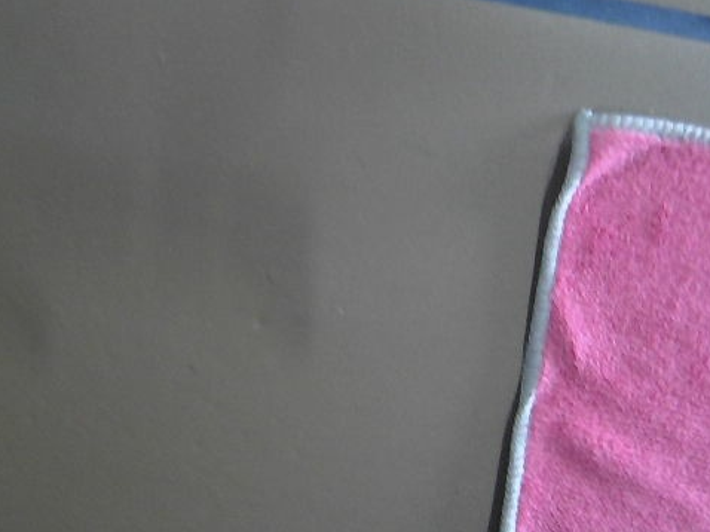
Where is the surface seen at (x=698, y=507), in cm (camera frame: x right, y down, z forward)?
(13.6, 9.6, 27.7)

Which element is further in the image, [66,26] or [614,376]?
[614,376]

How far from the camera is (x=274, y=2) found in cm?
25.7

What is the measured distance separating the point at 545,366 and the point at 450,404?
0.040 meters

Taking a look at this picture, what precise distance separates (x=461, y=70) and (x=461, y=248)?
6.8cm

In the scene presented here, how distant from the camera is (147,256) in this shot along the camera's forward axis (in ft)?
0.832

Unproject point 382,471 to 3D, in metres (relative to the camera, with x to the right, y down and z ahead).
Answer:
(0.011, 0.079, 0.266)

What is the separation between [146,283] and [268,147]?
6.8 centimetres

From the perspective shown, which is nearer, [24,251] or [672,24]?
[24,251]

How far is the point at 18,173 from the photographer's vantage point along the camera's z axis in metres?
0.248

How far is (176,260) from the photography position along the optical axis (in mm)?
255

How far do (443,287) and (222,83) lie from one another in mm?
113

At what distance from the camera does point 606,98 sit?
0.891ft

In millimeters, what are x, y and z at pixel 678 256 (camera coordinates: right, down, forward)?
(126, -4, 276)

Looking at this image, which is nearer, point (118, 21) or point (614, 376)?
point (118, 21)

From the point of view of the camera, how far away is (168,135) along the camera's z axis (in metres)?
0.253

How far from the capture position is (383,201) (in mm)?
263

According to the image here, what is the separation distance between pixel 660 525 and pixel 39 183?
272 mm

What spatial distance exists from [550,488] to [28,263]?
21.6 cm

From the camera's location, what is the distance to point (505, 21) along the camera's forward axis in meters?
0.267

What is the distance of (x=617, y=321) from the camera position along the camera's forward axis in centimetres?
27.4
